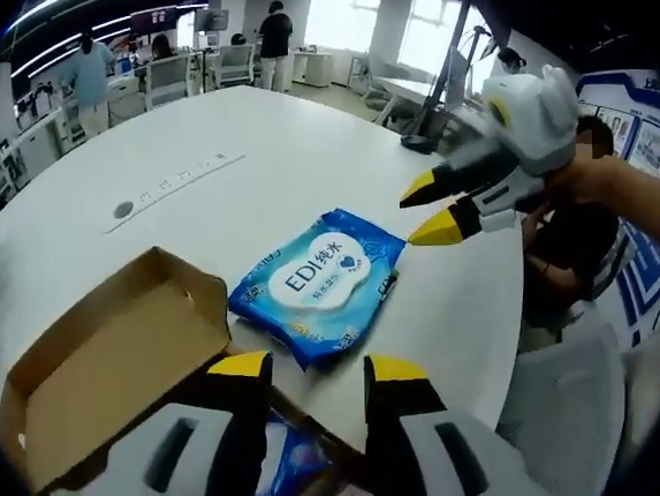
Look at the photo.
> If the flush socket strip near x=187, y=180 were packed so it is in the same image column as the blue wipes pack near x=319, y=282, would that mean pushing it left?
no
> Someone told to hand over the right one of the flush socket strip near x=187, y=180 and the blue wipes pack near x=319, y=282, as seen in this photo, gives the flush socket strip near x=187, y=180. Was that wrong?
yes
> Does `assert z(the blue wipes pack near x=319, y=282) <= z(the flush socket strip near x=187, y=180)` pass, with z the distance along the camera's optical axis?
yes
